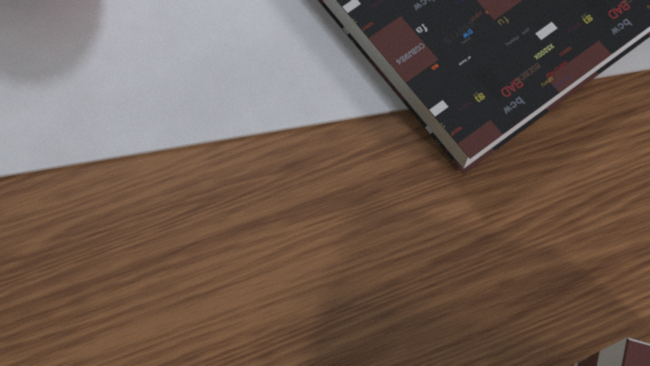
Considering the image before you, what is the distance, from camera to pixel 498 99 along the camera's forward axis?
1.345 feet

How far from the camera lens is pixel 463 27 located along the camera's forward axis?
42.0 centimetres

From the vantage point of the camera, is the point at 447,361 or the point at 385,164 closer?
the point at 447,361

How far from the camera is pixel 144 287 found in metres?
0.412

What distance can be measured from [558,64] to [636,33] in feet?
0.125

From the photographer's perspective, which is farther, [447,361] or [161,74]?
[161,74]

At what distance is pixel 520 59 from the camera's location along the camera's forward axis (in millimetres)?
415

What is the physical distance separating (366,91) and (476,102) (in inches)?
2.12

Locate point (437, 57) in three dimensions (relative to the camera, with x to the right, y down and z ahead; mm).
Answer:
(49, -55, 416)

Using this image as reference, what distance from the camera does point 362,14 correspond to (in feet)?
1.388

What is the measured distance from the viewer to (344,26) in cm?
44.4

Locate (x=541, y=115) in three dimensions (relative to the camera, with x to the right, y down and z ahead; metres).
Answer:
(0.098, -0.031, 0.430)

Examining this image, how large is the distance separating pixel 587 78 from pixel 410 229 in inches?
4.27

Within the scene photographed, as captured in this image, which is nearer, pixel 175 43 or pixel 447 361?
pixel 447 361

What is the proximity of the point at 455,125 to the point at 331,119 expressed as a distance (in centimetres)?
5.9

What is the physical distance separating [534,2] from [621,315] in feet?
0.466

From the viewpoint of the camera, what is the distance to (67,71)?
441 millimetres

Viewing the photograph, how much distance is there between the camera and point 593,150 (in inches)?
16.87

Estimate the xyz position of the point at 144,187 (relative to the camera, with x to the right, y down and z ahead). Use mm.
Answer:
(-81, 2, 426)

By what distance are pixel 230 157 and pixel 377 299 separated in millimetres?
92

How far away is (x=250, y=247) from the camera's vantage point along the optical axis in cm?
41.7
